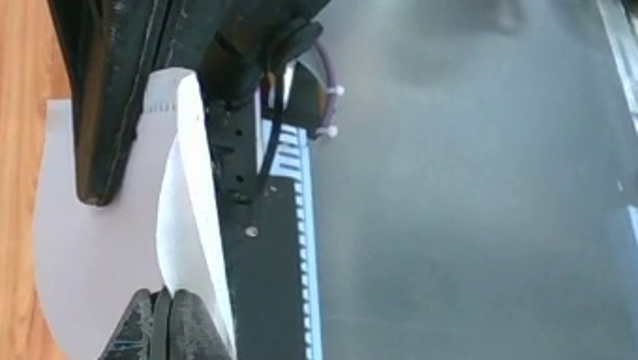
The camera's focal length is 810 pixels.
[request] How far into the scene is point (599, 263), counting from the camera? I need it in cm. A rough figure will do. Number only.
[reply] 75
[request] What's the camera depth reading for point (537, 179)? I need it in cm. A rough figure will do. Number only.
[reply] 77
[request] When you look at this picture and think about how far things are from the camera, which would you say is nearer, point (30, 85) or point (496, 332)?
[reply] point (30, 85)
